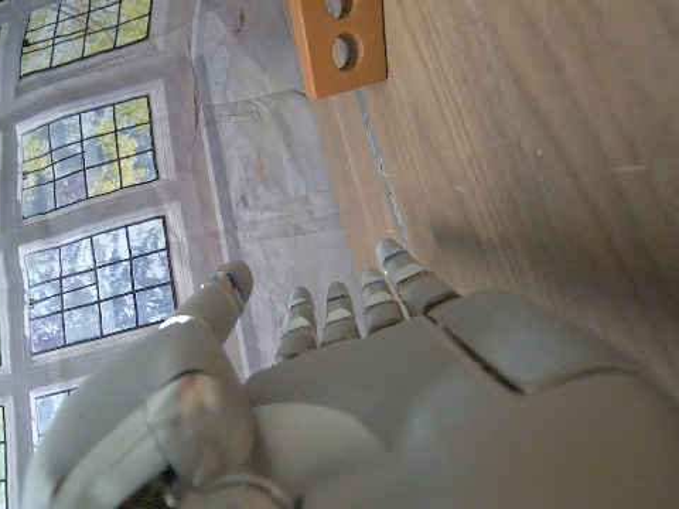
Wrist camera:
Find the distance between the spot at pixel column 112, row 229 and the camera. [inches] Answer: 19 inches
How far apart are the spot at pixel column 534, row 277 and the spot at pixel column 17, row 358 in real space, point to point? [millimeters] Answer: 712 millimeters
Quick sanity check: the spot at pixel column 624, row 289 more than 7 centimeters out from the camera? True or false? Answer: true
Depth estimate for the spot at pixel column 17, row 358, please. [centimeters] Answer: 45 centimeters
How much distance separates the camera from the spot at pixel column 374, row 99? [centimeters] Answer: 27 centimeters
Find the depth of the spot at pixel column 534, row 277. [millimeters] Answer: 144 millimeters
